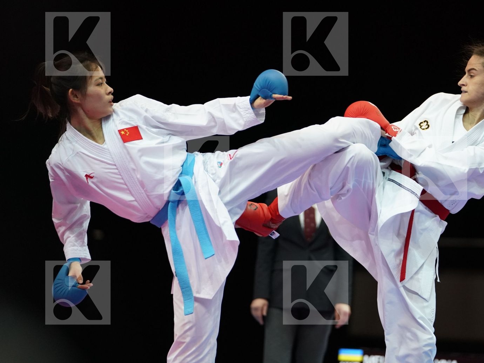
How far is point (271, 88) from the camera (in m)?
9.243
